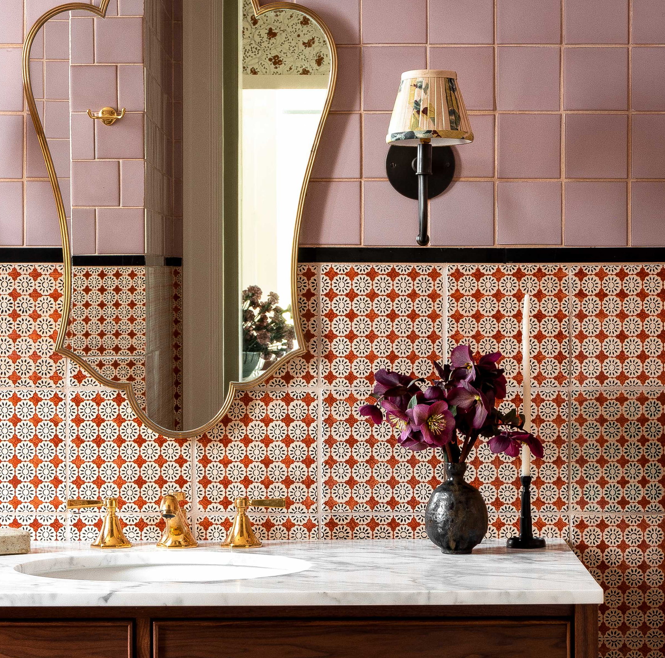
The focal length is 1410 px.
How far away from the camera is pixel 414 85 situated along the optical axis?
8.48 ft

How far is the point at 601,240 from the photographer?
2.68 meters

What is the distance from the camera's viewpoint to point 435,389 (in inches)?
97.9

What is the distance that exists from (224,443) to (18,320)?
46 centimetres

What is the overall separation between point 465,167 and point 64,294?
794 millimetres

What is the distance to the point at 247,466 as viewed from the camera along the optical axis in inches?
107

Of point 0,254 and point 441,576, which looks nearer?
point 441,576

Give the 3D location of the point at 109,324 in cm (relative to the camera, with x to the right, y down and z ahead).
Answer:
(-42, 0, 273)

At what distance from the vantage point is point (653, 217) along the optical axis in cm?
268

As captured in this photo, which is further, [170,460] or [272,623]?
[170,460]

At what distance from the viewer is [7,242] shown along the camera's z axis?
276 centimetres

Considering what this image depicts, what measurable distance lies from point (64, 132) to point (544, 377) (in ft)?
3.33

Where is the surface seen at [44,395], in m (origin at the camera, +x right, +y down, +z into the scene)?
(-0.55, 0.13, 2.75)

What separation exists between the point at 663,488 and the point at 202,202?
103 cm

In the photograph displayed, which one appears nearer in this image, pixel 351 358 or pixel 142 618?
pixel 142 618

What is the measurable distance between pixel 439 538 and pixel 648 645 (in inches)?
19.6

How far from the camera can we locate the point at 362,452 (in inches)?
106

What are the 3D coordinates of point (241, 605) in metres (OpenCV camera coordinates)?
(-0.14, 0.42, 2.14)

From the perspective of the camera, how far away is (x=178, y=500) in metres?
2.70

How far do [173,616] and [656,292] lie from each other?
1125 millimetres

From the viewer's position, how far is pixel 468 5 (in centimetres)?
271
